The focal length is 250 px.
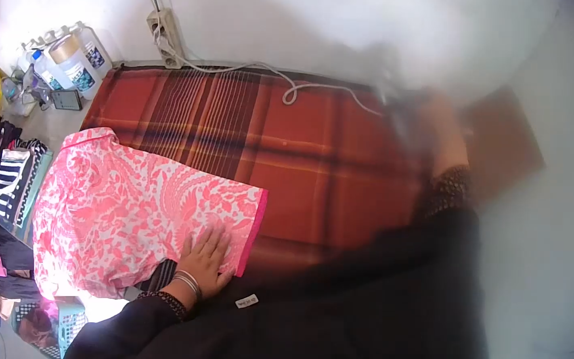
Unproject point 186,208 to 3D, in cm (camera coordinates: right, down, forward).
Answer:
(-21.1, 6.2, 49.3)

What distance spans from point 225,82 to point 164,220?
1.275 feet

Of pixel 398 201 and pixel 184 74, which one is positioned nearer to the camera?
pixel 398 201

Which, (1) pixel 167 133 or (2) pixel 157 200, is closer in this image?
(2) pixel 157 200

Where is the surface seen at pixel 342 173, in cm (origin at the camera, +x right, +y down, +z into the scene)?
(12.5, -1.2, 55.2)

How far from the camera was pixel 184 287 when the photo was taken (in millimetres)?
390

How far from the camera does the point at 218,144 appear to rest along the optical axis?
1.829 ft

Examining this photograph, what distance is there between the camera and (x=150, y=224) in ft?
1.513

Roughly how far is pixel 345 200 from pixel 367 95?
28.5cm

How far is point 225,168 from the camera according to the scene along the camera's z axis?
0.534 metres

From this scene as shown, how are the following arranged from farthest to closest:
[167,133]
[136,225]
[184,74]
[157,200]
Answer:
1. [184,74]
2. [167,133]
3. [157,200]
4. [136,225]

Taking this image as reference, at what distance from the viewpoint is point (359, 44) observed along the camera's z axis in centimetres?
54.7

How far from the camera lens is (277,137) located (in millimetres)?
572

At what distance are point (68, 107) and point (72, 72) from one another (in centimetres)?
17.0

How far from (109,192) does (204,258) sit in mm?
285

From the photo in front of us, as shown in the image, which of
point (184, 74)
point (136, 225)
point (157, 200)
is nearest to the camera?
point (136, 225)

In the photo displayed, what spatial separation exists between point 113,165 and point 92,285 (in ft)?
0.962

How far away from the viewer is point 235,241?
47.4cm

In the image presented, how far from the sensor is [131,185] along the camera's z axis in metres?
0.491

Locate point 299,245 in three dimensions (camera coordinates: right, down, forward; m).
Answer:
(0.027, 0.130, 0.485)

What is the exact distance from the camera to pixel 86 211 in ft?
1.451

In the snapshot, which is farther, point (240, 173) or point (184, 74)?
point (184, 74)

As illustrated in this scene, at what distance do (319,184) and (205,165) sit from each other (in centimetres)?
25.8
